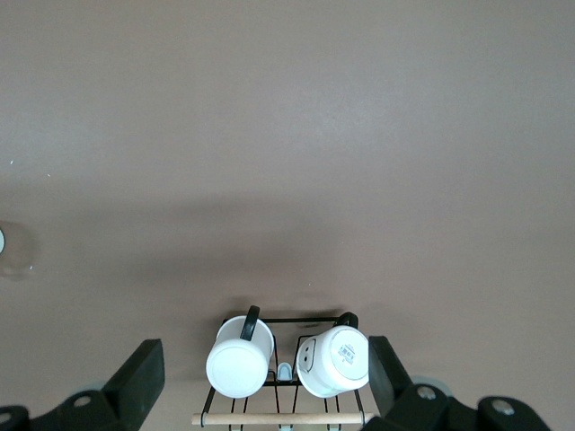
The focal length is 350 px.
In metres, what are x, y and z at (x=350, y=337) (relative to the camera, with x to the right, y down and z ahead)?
(0.089, 0.176, 0.506)

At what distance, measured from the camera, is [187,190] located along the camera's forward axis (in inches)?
23.11

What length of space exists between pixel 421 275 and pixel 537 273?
20.5 centimetres

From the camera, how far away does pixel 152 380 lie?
13.7 centimetres

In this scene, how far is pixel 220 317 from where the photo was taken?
631 millimetres

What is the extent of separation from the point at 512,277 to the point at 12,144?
889mm

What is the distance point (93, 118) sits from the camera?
0.566 meters

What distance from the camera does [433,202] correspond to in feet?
1.925

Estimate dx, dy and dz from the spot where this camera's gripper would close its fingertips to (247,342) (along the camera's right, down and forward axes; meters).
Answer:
(-0.049, 0.118, 0.327)

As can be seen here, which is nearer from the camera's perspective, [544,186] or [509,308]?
[544,186]

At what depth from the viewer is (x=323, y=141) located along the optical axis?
1.868 feet

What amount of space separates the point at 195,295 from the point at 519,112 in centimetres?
62.8

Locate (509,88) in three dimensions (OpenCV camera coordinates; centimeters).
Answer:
(35.2, -20.5, 55.0)

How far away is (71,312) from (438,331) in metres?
0.673

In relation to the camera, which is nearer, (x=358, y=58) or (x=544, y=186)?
(x=358, y=58)

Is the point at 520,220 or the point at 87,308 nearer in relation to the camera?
the point at 520,220

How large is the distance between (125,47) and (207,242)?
1.115 ft

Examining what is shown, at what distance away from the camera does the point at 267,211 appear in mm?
593

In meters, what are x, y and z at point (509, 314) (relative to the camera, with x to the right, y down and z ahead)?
(0.398, 0.177, 0.624)

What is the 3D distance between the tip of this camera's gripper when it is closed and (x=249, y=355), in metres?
0.347

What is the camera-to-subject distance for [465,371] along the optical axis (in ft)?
2.119

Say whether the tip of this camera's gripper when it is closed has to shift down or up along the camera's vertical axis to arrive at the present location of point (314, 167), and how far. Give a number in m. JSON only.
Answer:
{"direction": "up", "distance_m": 0.142}

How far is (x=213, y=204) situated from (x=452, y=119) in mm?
417

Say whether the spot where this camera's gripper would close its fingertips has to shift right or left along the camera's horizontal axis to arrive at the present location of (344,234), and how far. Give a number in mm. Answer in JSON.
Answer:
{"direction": "right", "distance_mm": 105}

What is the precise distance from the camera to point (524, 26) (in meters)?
0.532
